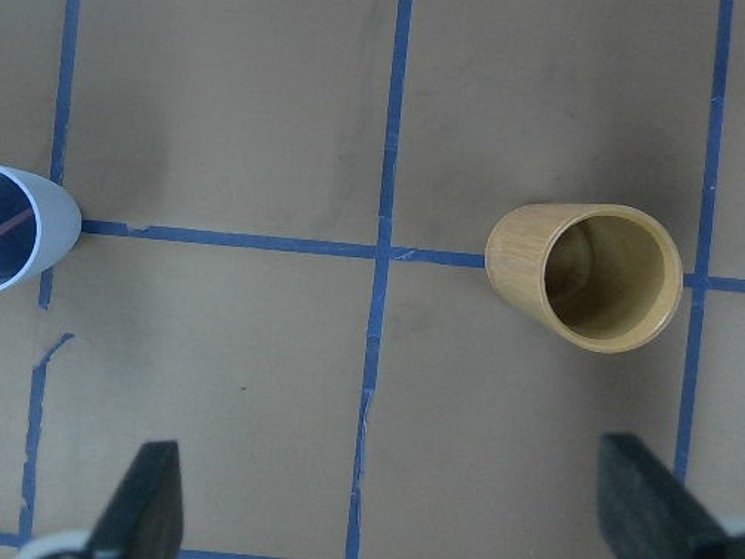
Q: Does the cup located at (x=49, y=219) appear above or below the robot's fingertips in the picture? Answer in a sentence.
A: The cup located at (x=49, y=219) appears above the robot's fingertips in the picture.
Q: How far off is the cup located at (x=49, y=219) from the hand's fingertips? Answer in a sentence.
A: Measured at the fingertips, my distance to the cup located at (x=49, y=219) is 321 mm.
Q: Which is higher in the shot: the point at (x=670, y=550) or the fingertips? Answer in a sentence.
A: In the shot, the fingertips appear higher than the point at (x=670, y=550).
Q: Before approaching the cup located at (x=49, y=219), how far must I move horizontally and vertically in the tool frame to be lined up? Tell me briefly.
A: The gripper should go 188 mm left and 23 mm up.
